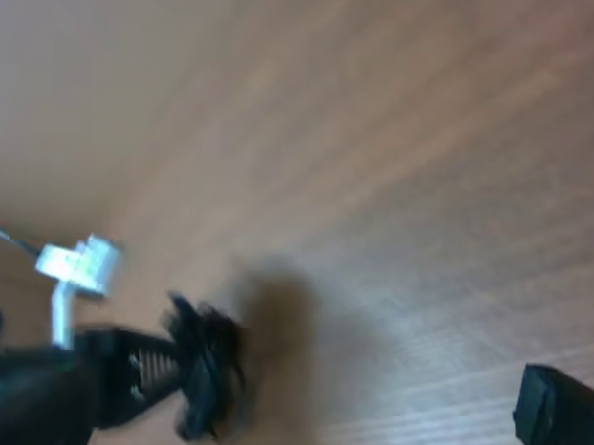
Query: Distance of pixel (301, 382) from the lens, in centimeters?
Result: 27.1 cm
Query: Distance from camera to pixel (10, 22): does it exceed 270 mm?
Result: yes
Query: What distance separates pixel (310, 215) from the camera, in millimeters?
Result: 321 mm
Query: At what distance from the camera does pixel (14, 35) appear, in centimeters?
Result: 61.4 cm
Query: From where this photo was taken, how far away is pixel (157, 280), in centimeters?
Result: 50.7 cm
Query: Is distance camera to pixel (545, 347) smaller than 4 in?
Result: no
